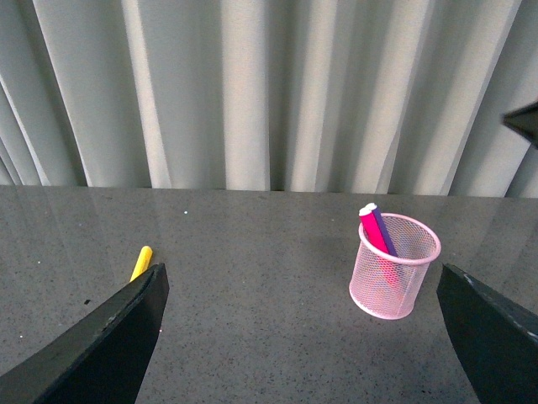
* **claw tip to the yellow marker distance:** 415 millimetres
